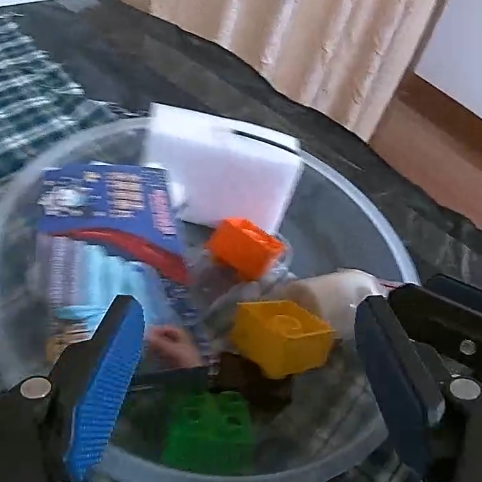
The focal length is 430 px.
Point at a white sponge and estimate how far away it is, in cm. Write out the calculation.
Location: (223, 175)
Endpoints: (144, 156), (295, 189)
Size in the image = √((295 − 144)² + (189 − 156)²) = 155 px
Real size ≈ 8.5 cm
Distance from the camera = focal length × real size ÷ size in the image = 430 × 8.5 ÷ 155 = 23.6 cm
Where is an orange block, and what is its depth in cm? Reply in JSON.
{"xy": [244, 246], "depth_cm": 21.6}
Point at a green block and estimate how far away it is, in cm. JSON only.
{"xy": [209, 431], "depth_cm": 13.9}
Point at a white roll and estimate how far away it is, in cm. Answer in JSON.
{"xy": [338, 288], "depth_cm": 20.1}
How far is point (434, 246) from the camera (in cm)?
30.3
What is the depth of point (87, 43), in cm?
39.4
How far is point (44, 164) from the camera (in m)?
0.215
